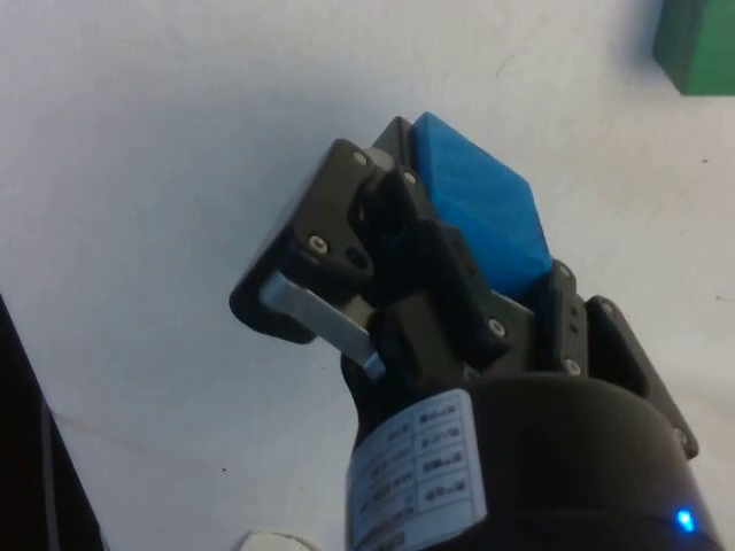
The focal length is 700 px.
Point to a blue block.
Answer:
[482,217]

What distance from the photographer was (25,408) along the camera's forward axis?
1.734ft

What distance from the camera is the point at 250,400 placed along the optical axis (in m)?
0.518

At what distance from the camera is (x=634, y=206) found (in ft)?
1.318

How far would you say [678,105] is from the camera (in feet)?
1.193

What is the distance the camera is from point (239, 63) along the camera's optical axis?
1.177 feet

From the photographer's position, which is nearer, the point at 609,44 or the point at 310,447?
the point at 609,44

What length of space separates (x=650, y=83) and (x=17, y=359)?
0.443 m

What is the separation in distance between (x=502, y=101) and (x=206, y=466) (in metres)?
0.376

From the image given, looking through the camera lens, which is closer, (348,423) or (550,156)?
(550,156)

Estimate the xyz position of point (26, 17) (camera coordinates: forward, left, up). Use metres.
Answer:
(0.348, 0.169, 0.134)

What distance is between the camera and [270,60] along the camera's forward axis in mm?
357

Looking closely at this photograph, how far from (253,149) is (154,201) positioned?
7.1cm

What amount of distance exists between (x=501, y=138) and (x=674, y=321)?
0.179 meters

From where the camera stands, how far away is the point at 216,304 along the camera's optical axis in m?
0.461

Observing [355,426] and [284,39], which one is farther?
[355,426]

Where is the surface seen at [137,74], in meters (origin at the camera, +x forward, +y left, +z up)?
(0.364, 0.120, 0.111)

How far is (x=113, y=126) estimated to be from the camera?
0.383 meters
